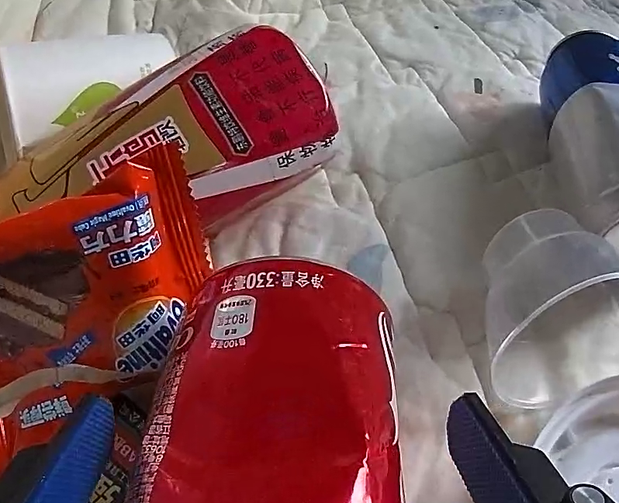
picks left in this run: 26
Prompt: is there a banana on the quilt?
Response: No, there's no banana in view.

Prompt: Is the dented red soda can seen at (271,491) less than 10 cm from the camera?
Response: Yes.

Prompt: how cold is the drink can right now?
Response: Can't tell its temperature from a photo.

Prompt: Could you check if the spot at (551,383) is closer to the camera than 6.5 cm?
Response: No.

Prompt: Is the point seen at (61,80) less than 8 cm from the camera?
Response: No.

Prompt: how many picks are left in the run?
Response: 26 picks left

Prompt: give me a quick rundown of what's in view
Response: A red can sits upside down between the gripper's fingers, with an orange-red Ovaltine snack packet on the left and a red and tan package behind it. Clear plastic cups and part of a blue can are on the right. Everything is on a white quilted cloth.

